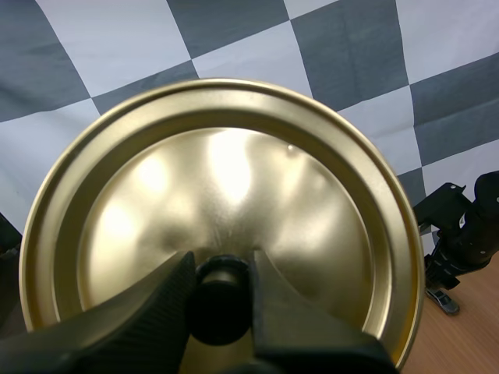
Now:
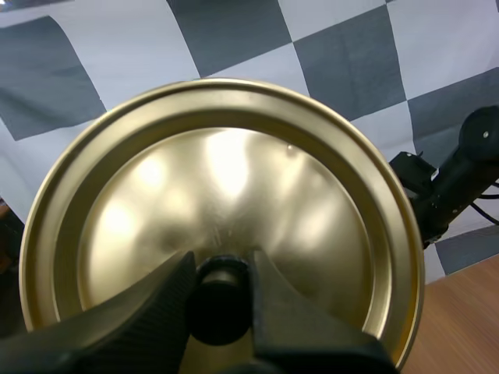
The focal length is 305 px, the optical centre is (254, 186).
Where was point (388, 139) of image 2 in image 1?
[388, 126]
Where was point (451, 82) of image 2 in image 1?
[456, 65]
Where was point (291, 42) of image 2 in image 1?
[289, 20]
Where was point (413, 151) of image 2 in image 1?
[414, 138]
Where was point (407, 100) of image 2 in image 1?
[409, 84]
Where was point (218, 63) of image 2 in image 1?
[210, 42]
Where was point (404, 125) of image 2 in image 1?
[405, 111]
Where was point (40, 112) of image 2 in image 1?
[16, 94]
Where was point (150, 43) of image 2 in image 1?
[134, 19]
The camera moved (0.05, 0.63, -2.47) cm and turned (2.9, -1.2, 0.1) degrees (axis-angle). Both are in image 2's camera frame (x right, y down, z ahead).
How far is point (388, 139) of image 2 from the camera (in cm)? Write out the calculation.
Same point in image 1: (388, 126)
Lens distortion: small
With the camera's turn undone = (388, 126) rotated by (-2.9, 1.2, -0.1) degrees = (394, 141)
Parallax in x = 394 - 388 = 6 px, too small to triangulate
Depth by eye ≈ 55.0 cm
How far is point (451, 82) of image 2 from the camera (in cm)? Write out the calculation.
Same point in image 1: (456, 65)
Lens distortion: small
With the camera's turn undone = (456, 65) rotated by (-2.9, 1.2, -0.1) degrees = (461, 81)
Parallax in x = 461 - 451 = 10 px
Pixels from centre = 461 - 254 = 207 px
Depth = (focal length × move right - pixels from centre × move ahead) / parallax = (305 × 0.05 - 207 × (-2.47)) / 10 = (15.25 - (-511.29)) / 10 = 526.54 / 10 = 52.7 cm
